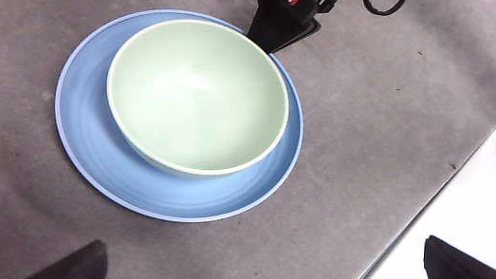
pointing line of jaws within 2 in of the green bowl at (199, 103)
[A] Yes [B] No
B
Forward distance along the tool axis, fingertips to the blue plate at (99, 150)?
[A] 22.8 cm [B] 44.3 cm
A
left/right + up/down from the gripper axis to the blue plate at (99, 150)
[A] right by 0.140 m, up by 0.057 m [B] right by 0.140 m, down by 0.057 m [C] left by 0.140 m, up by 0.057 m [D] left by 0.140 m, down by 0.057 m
D
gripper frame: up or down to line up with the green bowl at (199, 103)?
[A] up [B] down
B
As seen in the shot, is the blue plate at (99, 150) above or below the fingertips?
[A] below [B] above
B
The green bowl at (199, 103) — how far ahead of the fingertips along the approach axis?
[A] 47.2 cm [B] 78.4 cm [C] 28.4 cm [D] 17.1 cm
C
